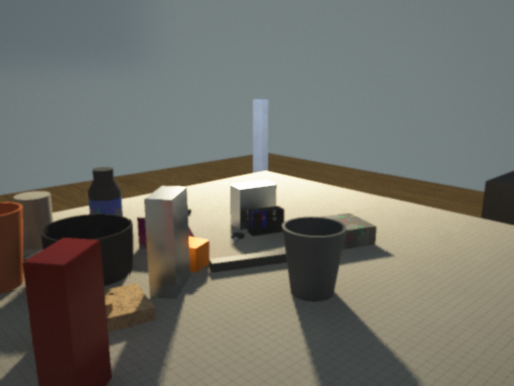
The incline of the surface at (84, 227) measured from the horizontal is 88°.
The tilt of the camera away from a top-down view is 75°.
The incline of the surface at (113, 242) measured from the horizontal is 89°.
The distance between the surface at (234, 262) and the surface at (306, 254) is 5.2 inches.
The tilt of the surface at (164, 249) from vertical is 0°.
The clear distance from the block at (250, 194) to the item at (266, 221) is 0.7 inches.
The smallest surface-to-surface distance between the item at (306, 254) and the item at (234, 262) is 2.4 inches.
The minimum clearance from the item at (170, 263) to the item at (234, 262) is 1.1 inches.
